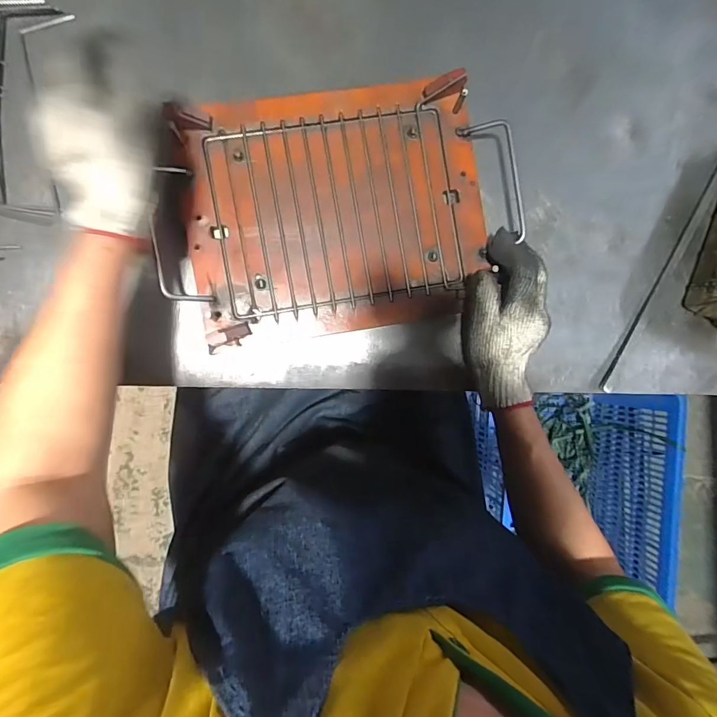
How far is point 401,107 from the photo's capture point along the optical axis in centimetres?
43.6

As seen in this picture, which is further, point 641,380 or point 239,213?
point 641,380

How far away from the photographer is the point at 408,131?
43.6 cm

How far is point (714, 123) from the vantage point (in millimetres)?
484

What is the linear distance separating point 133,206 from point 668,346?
0.564 metres

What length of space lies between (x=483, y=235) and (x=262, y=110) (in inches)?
10.32

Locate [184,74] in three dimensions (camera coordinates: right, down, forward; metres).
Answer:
(-0.176, -0.288, 0.421)

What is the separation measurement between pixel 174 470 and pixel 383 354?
11.88 inches

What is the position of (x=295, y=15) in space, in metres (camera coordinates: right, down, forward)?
(-0.066, -0.362, 0.438)

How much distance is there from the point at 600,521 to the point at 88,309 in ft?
4.322

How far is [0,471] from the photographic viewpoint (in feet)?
0.818

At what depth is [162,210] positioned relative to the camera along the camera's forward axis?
415 mm

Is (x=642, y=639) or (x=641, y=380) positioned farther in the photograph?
(x=641, y=380)

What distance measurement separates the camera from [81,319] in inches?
11.61

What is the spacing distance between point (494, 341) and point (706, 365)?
0.293m

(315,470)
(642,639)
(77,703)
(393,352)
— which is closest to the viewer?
(77,703)

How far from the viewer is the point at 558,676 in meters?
0.219

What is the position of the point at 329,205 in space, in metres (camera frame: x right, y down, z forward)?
(-0.030, -0.159, 0.431)

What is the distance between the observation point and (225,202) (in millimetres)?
421

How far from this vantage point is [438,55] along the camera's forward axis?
0.468m

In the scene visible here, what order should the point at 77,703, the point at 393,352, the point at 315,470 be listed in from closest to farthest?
the point at 77,703 < the point at 315,470 < the point at 393,352

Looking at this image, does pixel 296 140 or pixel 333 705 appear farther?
pixel 296 140

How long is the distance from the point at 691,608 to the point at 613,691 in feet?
5.450
